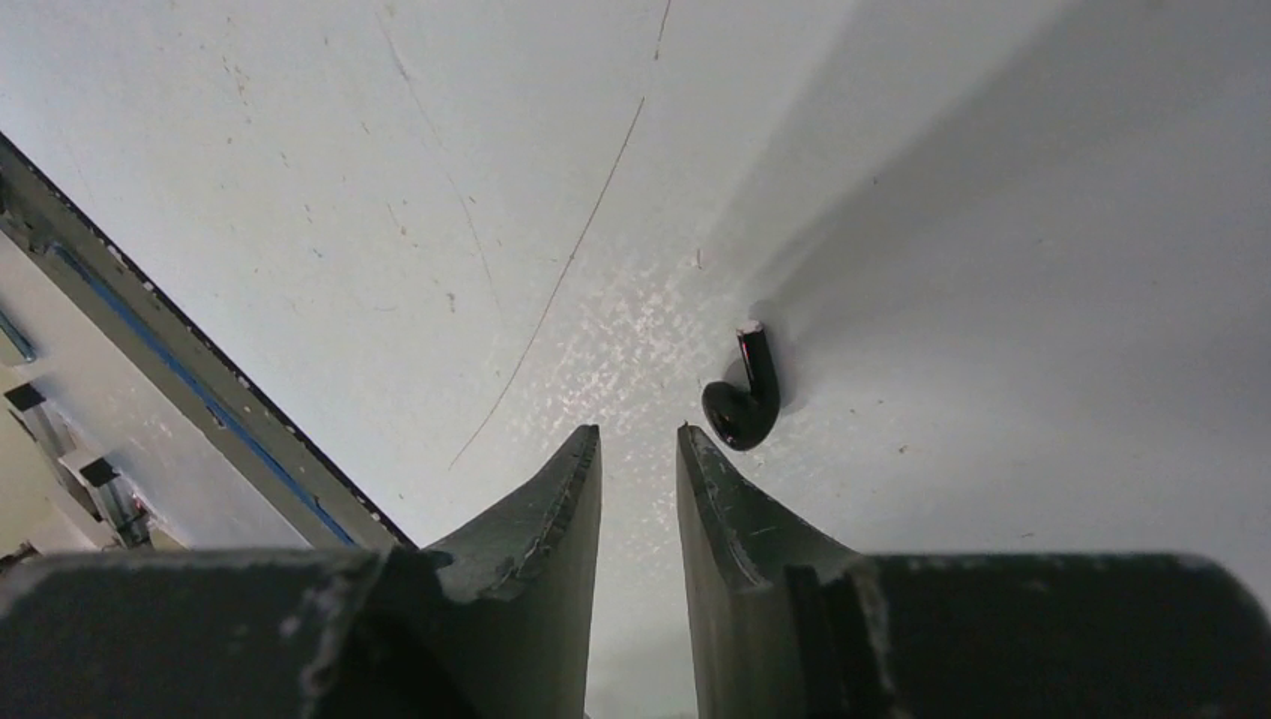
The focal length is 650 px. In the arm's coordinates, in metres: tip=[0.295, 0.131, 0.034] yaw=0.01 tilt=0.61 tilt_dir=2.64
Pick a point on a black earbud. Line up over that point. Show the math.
Black earbud: pixel (744, 411)
Spot straight below the gripper: (690, 380)
Error right in the image ≈ 0.019 m
Error up in the image ≈ 0.003 m
Image right, in the arm's axes = (cos(yaw), sin(yaw)) = (cos(0.01), sin(0.01)) = (1.000, 0.010)
Image up, in the arm's axes = (-sin(yaw), cos(yaw)) = (-0.010, 1.000)
Move = error right × image right + error up × image up = 0.019 × (1.000, 0.010) + 0.003 × (-0.010, 1.000) = (0.019, 0.003) m
Goal = tip + move = (0.295, 0.131) + (0.019, 0.003) = (0.314, 0.134) m
Distance to move = √(0.019² + 0.003²) = 0.019 m
Lined up already (within 0.02 m)? 0.019 < 0.02, so yes
